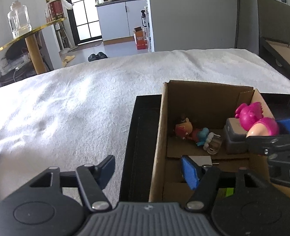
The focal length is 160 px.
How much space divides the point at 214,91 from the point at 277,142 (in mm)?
155

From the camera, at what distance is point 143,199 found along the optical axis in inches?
7.93

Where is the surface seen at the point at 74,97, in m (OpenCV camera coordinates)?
(-0.212, -0.062, 0.455)

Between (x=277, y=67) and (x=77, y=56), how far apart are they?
2.59 metres

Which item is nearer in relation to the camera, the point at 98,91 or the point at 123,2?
the point at 98,91

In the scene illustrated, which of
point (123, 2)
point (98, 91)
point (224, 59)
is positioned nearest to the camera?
point (98, 91)

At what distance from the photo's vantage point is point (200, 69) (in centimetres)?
50.5

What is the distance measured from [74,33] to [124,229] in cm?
349.9

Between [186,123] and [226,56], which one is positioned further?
[226,56]

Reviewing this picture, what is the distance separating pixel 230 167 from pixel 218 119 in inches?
3.40

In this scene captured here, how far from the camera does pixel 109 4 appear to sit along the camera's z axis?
2.09m

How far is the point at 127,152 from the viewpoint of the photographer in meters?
0.24

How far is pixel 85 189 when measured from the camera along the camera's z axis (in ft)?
0.23

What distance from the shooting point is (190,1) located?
3.908 ft

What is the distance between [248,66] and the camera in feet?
1.59

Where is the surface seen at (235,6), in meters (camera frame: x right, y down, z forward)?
(0.921, -1.147, 1.166)

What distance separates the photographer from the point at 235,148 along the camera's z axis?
8.58 inches
